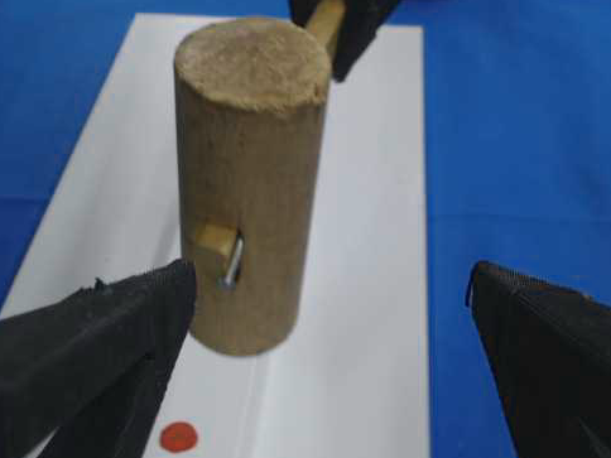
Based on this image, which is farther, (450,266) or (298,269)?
(450,266)

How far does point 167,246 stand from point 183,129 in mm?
277

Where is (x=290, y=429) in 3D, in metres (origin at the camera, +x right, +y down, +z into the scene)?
(-0.007, 0.095, 0.379)

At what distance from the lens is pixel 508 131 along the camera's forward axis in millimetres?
538

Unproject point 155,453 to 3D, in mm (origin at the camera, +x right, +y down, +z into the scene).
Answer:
(-66, 100, 355)

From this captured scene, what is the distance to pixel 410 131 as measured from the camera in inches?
21.15

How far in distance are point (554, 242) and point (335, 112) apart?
0.575 feet

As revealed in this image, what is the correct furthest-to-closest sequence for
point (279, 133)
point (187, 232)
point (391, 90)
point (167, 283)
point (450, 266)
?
point (391, 90)
point (450, 266)
point (187, 232)
point (279, 133)
point (167, 283)

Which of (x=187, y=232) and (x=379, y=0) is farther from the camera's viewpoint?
(x=379, y=0)

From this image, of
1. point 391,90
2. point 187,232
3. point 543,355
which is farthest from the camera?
point 391,90

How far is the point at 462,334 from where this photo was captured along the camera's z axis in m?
0.419

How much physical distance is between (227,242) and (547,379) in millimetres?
102

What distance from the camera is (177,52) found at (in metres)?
0.193

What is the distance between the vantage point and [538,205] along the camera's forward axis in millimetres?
488

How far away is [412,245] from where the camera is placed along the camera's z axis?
464 mm

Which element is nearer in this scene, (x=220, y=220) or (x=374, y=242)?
(x=220, y=220)

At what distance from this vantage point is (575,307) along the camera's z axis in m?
0.125

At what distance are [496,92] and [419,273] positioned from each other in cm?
18.4

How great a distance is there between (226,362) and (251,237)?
0.195 metres

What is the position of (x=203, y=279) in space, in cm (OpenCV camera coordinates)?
(-2.7, 1.4, 21.5)

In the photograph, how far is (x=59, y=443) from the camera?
132mm

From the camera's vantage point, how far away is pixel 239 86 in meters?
0.184
